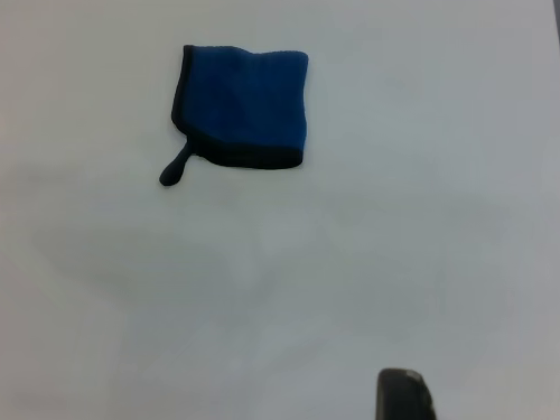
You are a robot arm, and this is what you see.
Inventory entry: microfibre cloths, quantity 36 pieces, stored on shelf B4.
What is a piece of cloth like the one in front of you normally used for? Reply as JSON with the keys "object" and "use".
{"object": "cloth", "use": "wiping or drying things"}
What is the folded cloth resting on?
The folded cloth is on a plain white surface.
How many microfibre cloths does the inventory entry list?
36 pieces
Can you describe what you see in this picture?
A folded dark blue cloth with black edging and a small loop lies on a white surface, with a dark gripper tip showing at the bottom edge.
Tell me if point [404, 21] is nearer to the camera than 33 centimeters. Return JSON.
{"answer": false}
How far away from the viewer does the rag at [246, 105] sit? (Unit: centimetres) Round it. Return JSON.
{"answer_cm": 59}
